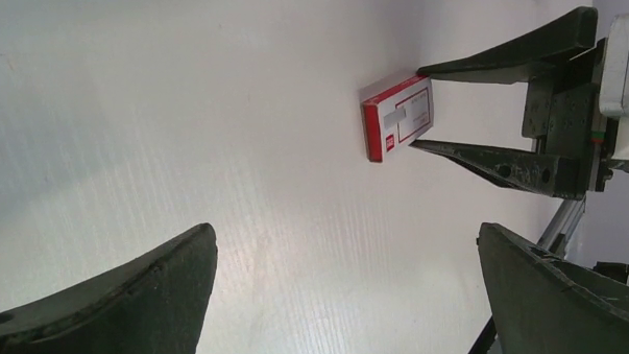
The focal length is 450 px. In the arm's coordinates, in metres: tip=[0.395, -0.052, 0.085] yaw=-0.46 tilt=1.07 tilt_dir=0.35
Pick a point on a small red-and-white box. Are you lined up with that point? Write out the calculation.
Small red-and-white box: at (396, 103)
Spot straight below the gripper: (208, 201)
Gap right in the picture ≈ 0.138 m
Gap up in the picture ≈ 0.039 m
Picture right, in the arm's axes = (cos(yaw), sin(yaw)) = (cos(-0.46), sin(-0.46)) = (0.896, -0.444)
Picture up, in the arm's axes = (-sin(yaw), cos(yaw)) = (0.444, 0.896)
Move = gap right × picture right + gap up × picture up = 0.138 × (0.896, -0.444) + 0.039 × (0.444, 0.896) = (0.141, -0.026) m
New position = tip + move = (0.395, -0.052) + (0.141, -0.026) = (0.536, -0.078) m
Length of the move = √(0.141² + (-0.026)²) = 0.143 m
Lined up (within 0.02 m)? 0.143 ≥ 0.02, so no
